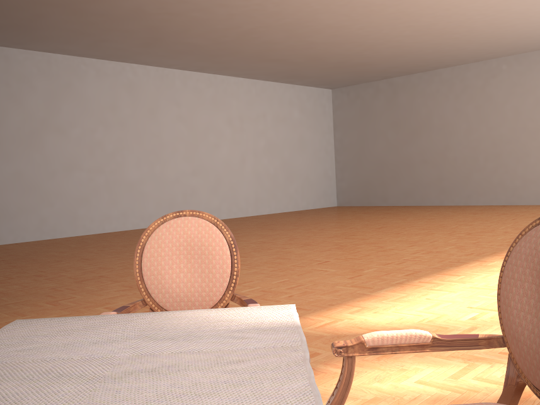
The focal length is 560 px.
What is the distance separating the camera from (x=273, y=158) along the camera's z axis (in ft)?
55.9

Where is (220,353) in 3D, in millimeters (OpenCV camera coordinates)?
(-100, 309, 1140)

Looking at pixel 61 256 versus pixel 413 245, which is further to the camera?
pixel 61 256

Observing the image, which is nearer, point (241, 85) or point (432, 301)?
point (432, 301)

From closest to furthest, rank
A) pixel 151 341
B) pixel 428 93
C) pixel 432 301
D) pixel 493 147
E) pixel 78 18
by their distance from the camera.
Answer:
pixel 151 341 → pixel 432 301 → pixel 78 18 → pixel 493 147 → pixel 428 93

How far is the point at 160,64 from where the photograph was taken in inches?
543

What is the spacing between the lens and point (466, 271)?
5653 mm

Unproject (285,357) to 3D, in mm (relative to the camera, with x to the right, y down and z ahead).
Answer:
(30, 304, 1093)

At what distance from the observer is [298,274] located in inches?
234

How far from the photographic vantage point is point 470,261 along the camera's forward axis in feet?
20.5

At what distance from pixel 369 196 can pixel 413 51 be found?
5709 mm

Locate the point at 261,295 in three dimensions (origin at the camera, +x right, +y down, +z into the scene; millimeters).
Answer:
(-79, 831, 5005)

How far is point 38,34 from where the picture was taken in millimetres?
10650

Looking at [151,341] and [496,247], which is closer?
[151,341]

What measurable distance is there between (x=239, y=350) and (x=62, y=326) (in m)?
0.55

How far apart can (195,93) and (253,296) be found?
10803mm

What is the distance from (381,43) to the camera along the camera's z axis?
12784mm

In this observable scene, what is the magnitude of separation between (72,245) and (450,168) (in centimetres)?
1088

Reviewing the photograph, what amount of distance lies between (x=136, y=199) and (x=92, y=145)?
1.68 meters

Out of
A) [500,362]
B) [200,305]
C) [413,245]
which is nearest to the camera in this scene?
[200,305]

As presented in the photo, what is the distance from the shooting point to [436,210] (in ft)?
47.8

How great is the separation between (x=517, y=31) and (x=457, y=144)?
434cm

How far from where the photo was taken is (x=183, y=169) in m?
14.6
